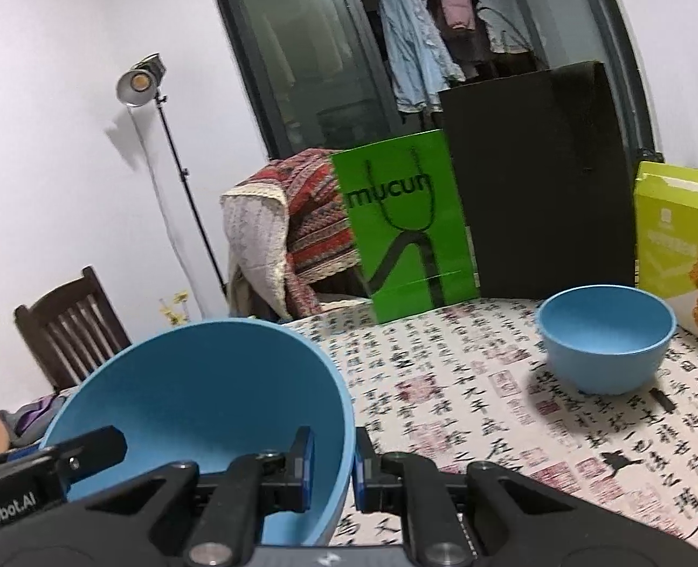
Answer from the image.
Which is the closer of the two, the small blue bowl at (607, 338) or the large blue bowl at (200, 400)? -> large blue bowl
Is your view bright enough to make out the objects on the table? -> Yes, it's well lit.
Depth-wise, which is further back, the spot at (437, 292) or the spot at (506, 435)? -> spot at (437, 292)
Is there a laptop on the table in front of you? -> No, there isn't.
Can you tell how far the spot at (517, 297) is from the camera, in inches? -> 23.5
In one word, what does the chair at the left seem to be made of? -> Wood
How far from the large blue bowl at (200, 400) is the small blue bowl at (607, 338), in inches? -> 16.9
